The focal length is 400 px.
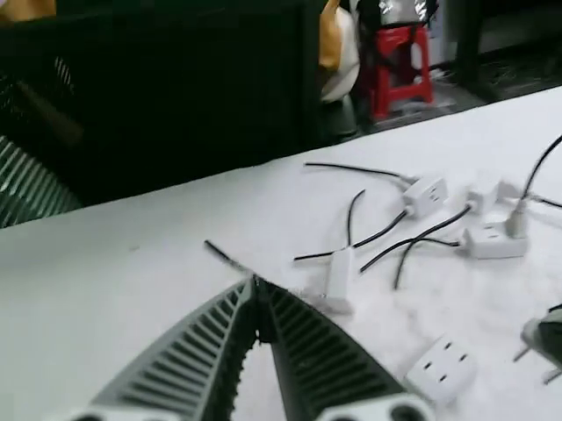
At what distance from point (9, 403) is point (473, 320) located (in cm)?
39.6

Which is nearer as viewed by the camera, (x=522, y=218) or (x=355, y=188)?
(x=522, y=218)

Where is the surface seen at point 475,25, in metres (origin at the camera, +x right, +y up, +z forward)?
(1.032, 0.991, 2.112)

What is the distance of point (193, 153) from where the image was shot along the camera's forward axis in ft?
1.862

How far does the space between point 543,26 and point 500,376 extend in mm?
2515

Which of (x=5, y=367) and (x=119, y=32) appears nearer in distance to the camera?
(x=5, y=367)

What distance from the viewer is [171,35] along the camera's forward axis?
438mm

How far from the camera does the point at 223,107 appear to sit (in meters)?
0.524

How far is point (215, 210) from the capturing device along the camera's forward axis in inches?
19.81

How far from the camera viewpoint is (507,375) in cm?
27.6

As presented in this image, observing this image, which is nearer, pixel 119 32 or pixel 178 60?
pixel 119 32

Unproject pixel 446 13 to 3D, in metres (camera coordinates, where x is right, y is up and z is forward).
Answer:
(0.890, 1.071, 2.142)

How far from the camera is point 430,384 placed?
27.1 centimetres

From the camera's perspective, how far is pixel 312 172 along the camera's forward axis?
52.7 cm

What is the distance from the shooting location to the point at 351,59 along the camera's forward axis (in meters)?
0.793

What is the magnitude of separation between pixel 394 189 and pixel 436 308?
0.169m

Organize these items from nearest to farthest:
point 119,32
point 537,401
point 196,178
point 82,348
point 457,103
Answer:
point 537,401, point 82,348, point 119,32, point 196,178, point 457,103

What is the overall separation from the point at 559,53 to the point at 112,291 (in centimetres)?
265.6

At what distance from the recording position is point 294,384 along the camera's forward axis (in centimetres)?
8.9

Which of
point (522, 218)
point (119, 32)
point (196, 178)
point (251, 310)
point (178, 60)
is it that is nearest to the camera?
point (251, 310)

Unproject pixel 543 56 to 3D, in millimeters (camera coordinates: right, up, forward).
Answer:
(1473, 874, 2219)

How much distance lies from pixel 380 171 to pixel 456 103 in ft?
6.015

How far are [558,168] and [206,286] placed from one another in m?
0.396
